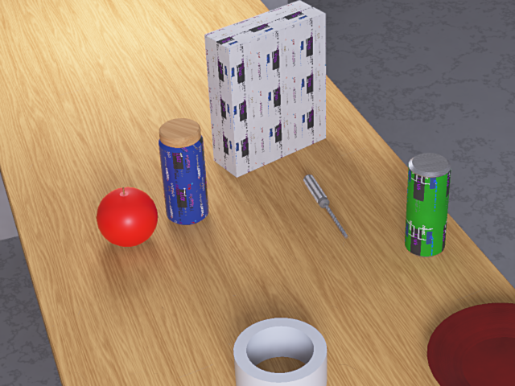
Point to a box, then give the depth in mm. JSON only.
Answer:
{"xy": [267, 86], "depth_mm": 1512}

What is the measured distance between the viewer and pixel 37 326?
2.369 m

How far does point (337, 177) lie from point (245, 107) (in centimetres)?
17.2

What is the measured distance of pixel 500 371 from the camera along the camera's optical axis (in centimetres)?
120.5

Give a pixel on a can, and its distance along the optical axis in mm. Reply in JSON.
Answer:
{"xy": [427, 204], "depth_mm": 1334}

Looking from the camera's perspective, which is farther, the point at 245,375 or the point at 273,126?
the point at 273,126

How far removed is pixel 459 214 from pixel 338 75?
78.8cm

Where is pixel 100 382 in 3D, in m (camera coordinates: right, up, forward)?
(-0.182, -0.219, 1.223)

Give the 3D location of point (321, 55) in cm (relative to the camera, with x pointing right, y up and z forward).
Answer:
(9.4, 20.1, 155.1)

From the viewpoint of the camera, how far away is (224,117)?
59.78 inches

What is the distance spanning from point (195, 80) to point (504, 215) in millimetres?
1129

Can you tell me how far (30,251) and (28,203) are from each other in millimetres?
116

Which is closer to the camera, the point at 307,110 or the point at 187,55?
the point at 307,110

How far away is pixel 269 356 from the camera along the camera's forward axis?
4.074ft

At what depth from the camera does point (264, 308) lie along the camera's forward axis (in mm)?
1317

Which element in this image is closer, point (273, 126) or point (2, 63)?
point (273, 126)

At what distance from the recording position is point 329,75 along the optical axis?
326.8 cm

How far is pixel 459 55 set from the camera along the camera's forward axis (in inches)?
131.54

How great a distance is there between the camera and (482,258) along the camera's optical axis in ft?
4.530
